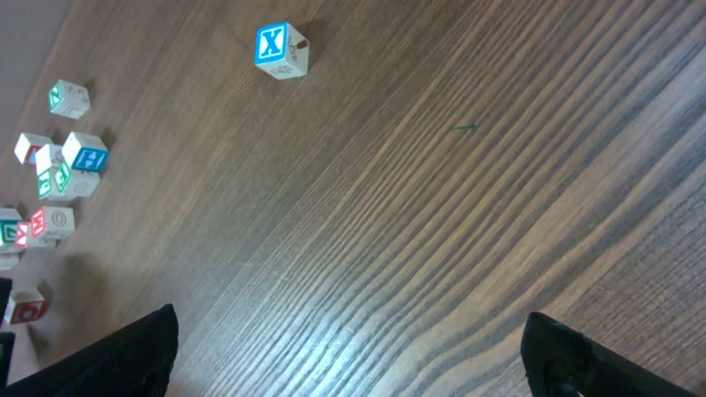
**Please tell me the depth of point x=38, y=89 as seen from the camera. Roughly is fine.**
50 centimetres

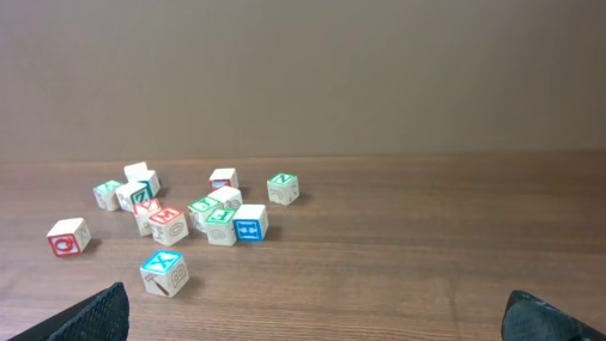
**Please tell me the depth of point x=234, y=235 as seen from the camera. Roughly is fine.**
44 centimetres

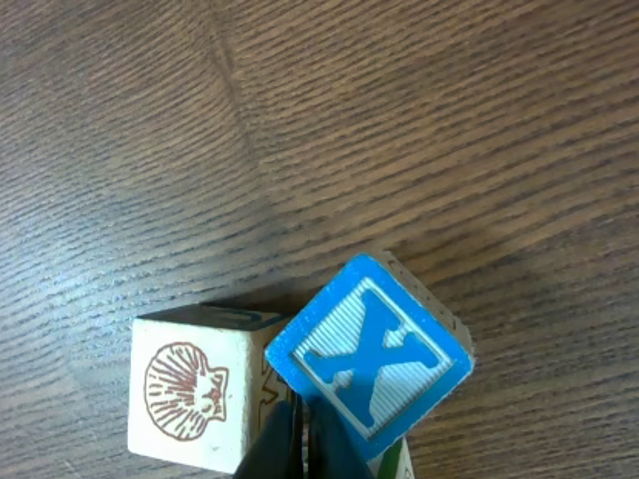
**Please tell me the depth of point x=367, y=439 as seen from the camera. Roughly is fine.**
9 centimetres

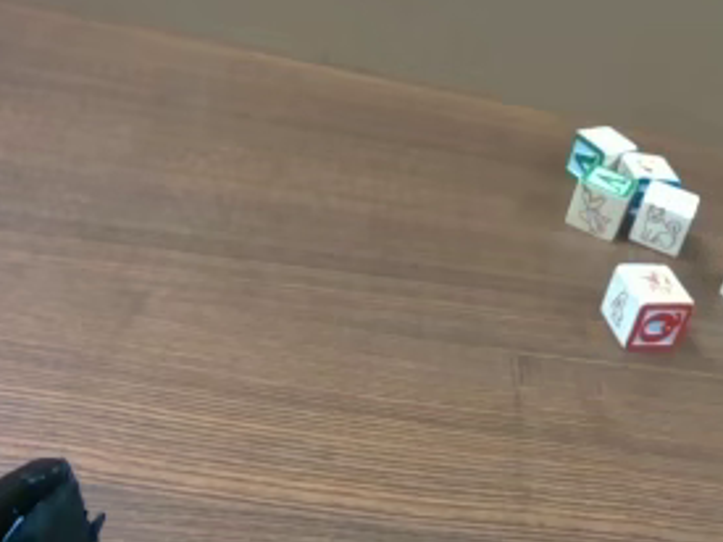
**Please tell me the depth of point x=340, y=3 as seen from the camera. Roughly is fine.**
59 centimetres

